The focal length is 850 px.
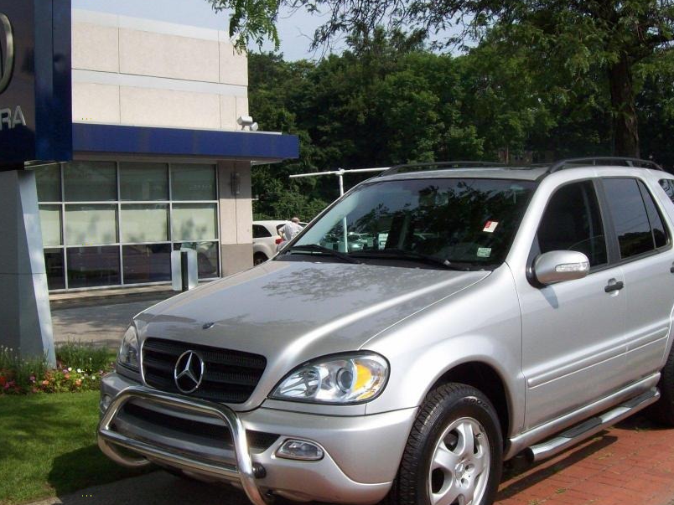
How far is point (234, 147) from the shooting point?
21.0m

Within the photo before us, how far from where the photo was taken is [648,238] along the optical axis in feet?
19.9

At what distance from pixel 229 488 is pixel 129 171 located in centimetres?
1761

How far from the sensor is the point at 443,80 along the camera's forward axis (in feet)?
211

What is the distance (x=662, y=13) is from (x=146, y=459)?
9577mm

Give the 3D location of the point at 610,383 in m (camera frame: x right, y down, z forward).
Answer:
(1.74, 0.83, 5.36)

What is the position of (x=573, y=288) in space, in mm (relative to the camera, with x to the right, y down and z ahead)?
(1409, 215, 5036)

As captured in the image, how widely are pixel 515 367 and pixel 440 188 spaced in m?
1.50

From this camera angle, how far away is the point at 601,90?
1367cm

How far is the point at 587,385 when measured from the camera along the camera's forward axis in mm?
5100

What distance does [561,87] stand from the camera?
11821mm

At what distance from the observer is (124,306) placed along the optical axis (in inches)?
635

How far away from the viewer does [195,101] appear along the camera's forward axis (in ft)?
71.0

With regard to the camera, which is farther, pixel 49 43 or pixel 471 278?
pixel 49 43

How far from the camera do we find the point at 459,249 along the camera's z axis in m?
4.92

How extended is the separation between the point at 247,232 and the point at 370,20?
10.6 m

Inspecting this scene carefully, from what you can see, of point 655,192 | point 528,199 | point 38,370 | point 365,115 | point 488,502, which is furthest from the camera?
point 365,115

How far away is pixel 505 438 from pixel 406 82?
60802mm

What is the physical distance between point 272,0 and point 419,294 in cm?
334

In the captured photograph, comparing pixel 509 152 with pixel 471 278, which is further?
pixel 509 152

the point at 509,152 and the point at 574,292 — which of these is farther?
the point at 509,152

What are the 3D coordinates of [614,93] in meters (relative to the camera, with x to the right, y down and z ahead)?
(3.98, -2.28, 12.18)

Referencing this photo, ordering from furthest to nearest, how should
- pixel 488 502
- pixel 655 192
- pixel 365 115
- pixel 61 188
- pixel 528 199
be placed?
pixel 365 115, pixel 61 188, pixel 655 192, pixel 528 199, pixel 488 502
